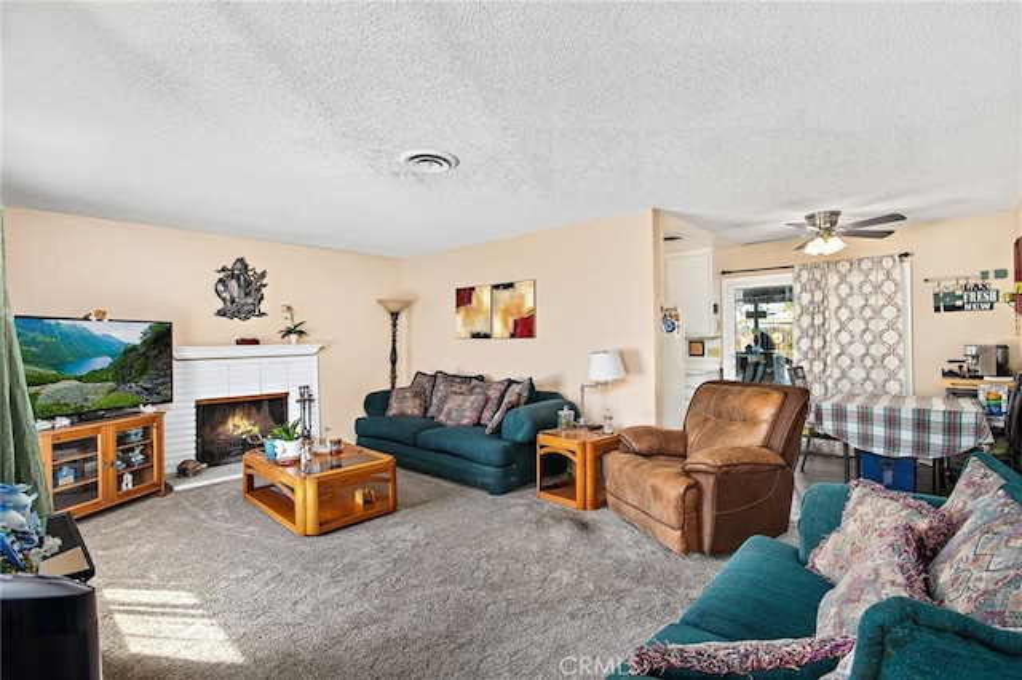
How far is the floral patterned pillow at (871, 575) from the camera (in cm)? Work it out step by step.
Opposite edges: (815, 626), (927, 574)
True size: about 28.8 cm
Size in the image = sqrt((927 - 815)^2 + (626 - 574)^2) = 123 px
Focal length: about 500 px
Depth = focal length * true size / size in the image = 500 * 28.8 / 123 = 117.1 cm
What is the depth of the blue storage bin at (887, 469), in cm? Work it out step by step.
Opposite edges: (858, 468), (917, 476)
True size: about 42.1 cm
Size in the image = sqrt((917 - 858)^2 + (476 - 468)^2) = 60 px
Depth = focal length * true size / size in the image = 500 * 42.1 / 60 = 350.8 cm
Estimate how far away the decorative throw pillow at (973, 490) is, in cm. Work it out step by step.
Opposite edges: (996, 472), (948, 521)
True size: about 18.6 cm
Size in the image = sqrt((996 - 948)^2 + (521 - 472)^2) = 69 px
Depth = focal length * true size / size in the image = 500 * 18.6 / 69 = 134.8 cm
